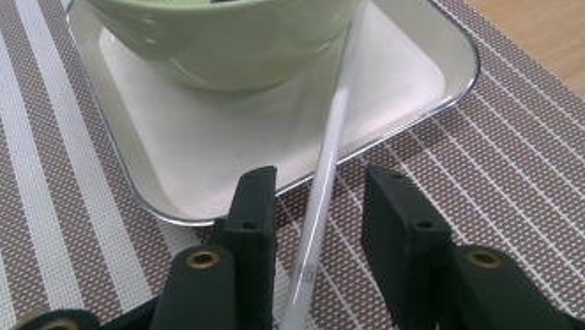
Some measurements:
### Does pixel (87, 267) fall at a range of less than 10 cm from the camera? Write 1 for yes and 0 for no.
0

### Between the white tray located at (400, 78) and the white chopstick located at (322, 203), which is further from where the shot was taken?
white tray

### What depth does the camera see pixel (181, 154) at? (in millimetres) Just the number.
159

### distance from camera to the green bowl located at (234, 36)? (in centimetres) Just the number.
11.6

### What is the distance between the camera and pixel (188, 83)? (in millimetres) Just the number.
154

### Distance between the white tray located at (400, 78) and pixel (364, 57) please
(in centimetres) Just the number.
2.0

